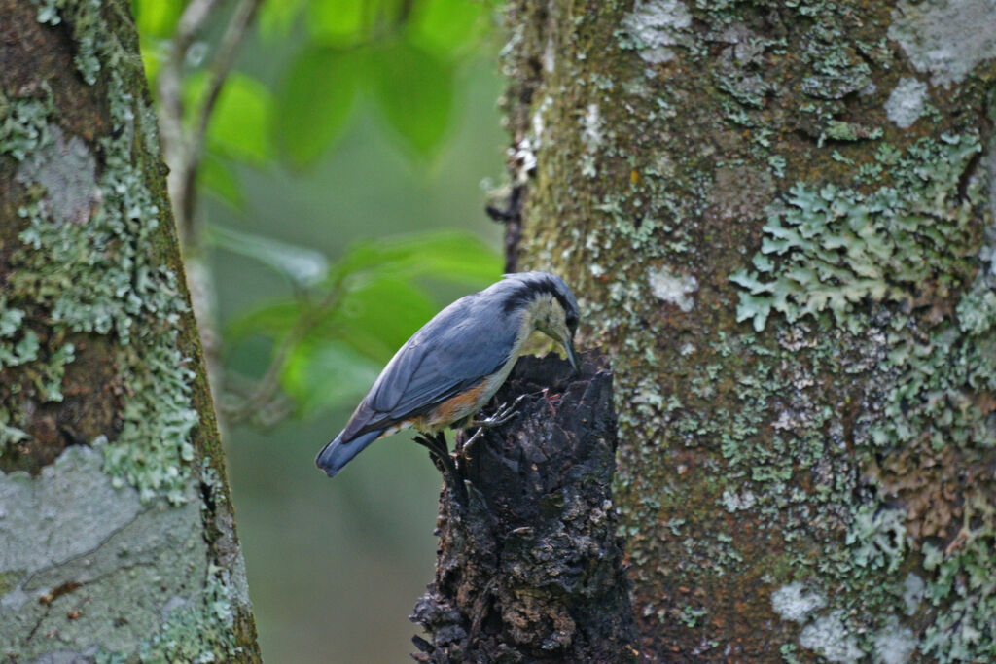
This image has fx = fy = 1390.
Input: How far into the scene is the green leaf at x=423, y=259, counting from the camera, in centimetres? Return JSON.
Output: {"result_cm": 58.7}
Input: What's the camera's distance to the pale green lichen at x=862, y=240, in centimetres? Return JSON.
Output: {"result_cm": 50.7}
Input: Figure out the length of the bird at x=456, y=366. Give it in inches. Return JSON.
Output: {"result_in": 4.9}
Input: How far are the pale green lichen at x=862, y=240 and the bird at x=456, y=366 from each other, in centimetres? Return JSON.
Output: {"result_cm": 16.6}
